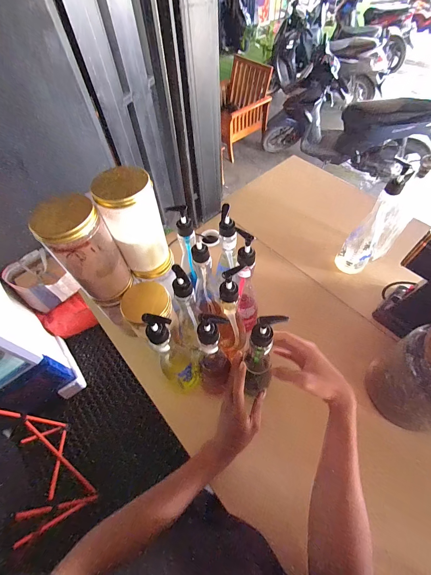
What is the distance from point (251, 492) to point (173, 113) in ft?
2.36

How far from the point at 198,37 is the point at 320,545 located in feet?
2.74

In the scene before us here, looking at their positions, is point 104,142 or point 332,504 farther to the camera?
point 104,142

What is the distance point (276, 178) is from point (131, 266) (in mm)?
645

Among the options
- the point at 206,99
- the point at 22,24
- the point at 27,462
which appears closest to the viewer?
the point at 206,99

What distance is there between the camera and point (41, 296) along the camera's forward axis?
4.723ft

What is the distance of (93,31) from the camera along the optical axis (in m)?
1.11

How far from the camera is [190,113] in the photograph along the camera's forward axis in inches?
22.31

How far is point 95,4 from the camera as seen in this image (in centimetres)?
108.4

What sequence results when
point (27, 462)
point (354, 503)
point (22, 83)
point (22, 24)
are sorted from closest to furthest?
point (354, 503) < point (22, 24) < point (22, 83) < point (27, 462)

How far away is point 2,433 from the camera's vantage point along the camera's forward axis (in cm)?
118.7

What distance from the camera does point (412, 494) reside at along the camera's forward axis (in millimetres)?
483

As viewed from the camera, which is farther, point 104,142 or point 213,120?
point 104,142

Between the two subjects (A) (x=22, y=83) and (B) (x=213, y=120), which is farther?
(A) (x=22, y=83)

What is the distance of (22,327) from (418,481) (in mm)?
1724

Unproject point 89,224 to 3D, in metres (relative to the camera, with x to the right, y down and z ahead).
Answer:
(-0.178, -0.089, 0.376)

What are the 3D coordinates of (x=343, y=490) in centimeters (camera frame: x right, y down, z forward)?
(17.8, 28.2, 37.0)

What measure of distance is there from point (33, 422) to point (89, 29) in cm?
173.0

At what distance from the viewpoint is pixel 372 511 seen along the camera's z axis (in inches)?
19.09

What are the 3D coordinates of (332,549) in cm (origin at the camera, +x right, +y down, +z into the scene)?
(15.5, 34.6, 35.2)

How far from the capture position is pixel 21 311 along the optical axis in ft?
4.83

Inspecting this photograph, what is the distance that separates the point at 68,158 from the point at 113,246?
1298 millimetres

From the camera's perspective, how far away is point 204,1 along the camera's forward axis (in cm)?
45.7
